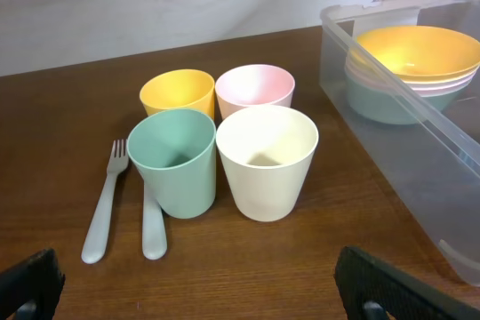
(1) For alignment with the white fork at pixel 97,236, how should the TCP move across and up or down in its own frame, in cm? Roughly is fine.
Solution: Left 10 cm, down 11 cm
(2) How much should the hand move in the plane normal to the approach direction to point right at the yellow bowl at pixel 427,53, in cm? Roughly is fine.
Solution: Right 27 cm, up 4 cm
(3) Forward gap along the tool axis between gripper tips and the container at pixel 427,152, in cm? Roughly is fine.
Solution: Approximately 12 cm
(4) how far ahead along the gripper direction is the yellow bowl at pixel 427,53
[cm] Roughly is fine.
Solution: Approximately 29 cm
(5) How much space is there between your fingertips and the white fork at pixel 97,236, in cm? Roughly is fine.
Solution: Approximately 21 cm
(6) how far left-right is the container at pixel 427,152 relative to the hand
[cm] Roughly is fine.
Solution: Right 17 cm
